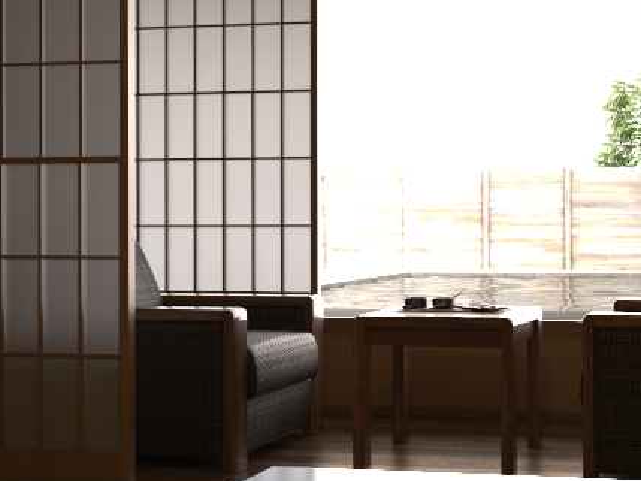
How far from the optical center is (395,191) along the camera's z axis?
38.9ft

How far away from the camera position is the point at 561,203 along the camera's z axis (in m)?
11.4

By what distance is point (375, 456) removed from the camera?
15.1 ft

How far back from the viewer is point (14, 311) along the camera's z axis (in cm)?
712

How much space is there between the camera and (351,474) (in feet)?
7.91

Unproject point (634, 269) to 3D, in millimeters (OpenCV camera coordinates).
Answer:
(2688, 254, 11162)

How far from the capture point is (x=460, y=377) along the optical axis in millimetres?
5440

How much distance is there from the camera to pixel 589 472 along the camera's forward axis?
3.95 metres

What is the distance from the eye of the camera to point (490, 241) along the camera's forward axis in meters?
11.6

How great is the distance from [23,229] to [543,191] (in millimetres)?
5130

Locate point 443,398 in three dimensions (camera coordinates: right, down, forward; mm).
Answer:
(507, 652, 5469)

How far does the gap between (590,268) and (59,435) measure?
5.61 meters

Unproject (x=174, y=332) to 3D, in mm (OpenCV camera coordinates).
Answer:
(-467, 297, 4399)

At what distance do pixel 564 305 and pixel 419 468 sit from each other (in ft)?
9.84

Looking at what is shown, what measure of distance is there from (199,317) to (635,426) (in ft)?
4.72

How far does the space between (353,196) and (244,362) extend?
7.64m

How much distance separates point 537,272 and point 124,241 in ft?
23.5

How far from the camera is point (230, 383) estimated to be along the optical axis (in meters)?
4.33
